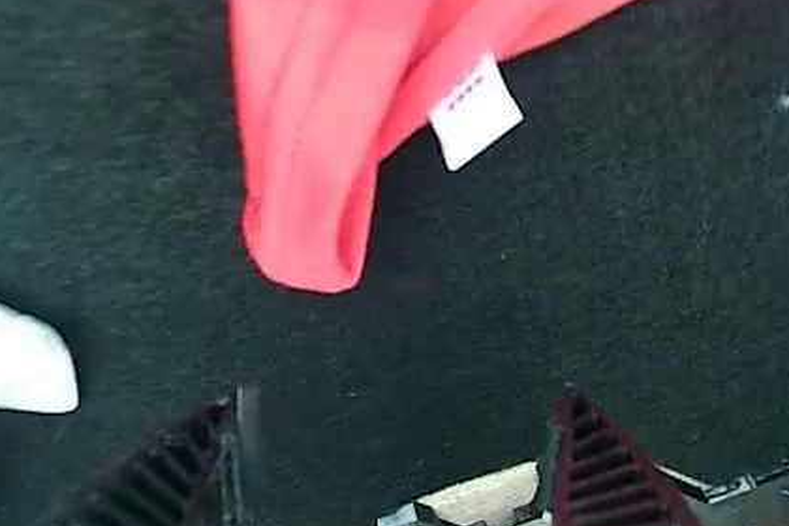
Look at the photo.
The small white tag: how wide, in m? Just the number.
0.016

